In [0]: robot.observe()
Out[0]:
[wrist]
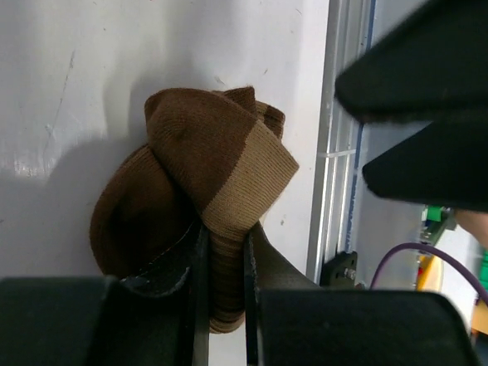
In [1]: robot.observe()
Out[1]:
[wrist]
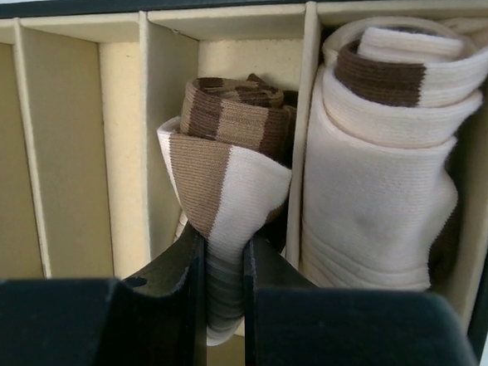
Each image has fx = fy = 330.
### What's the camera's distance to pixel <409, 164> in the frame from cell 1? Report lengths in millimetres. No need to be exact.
85

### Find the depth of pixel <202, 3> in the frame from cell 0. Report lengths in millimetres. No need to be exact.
148

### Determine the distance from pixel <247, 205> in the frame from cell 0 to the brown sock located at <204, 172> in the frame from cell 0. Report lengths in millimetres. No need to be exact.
20

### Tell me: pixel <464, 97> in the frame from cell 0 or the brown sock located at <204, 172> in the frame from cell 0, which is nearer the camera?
pixel <464, 97> in the frame from cell 0

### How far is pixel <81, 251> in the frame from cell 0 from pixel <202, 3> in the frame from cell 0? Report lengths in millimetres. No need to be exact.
119

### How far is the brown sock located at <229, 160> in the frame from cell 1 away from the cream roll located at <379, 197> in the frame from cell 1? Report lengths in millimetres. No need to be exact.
46

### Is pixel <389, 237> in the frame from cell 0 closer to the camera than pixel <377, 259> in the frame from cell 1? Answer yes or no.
no

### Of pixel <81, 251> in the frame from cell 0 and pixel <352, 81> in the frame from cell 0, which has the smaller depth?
pixel <352, 81> in the frame from cell 0

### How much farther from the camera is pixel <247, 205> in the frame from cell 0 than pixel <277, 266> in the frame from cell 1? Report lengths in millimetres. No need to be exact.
32

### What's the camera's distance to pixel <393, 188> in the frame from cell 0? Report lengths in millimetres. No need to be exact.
116

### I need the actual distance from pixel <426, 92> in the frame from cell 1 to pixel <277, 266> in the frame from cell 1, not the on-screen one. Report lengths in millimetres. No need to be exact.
58

